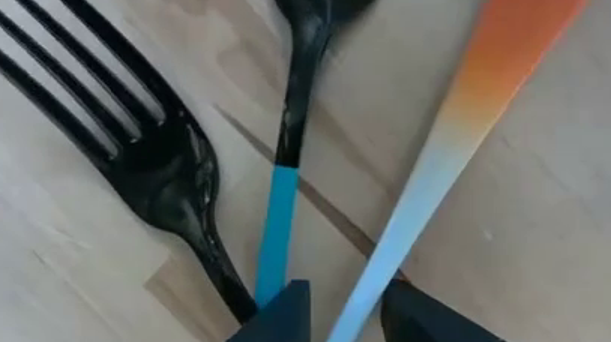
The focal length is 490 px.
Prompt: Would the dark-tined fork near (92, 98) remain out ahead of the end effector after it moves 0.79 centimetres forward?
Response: Yes.

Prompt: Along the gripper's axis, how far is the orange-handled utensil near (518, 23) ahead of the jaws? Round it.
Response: Around 1 centimetre to go.

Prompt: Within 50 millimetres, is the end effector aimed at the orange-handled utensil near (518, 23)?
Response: No.

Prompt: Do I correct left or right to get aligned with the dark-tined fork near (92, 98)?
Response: Left, that's it.

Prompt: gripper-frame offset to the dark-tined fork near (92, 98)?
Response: Go 6.1 centimetres left, 4.4 centimetres up and 1.9 centimetres forward.

